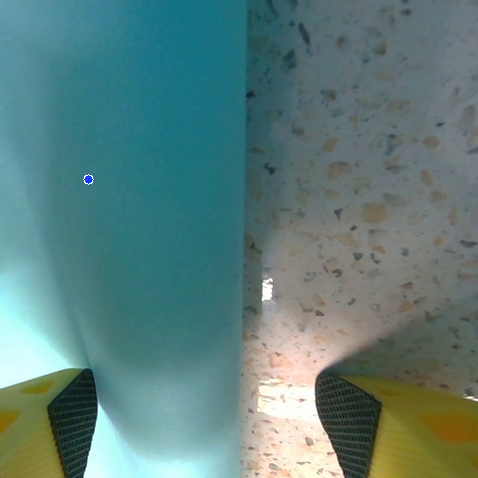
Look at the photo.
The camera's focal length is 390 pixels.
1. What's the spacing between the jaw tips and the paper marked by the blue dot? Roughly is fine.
2 in
